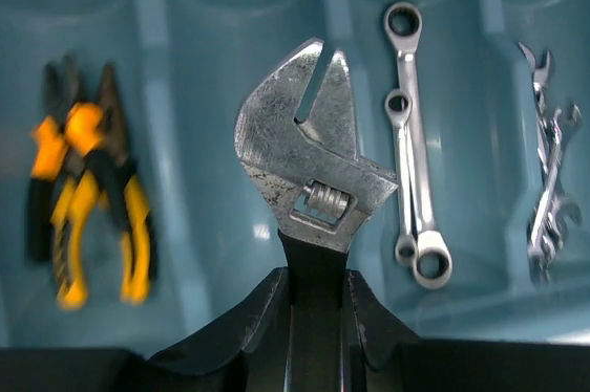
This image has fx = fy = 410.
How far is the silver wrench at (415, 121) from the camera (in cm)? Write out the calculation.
True span ≈ 23.0 cm
Edges: (402, 2), (434, 288)
Span in the image = sqrt((434 - 402)^2 + (288 - 2)^2) = 288 px
Depth = focal length * true span / span in the image = 410 * 23.0 / 288 = 32.7 cm
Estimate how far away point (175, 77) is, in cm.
25.3
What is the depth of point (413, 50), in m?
0.325
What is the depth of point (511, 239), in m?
0.312
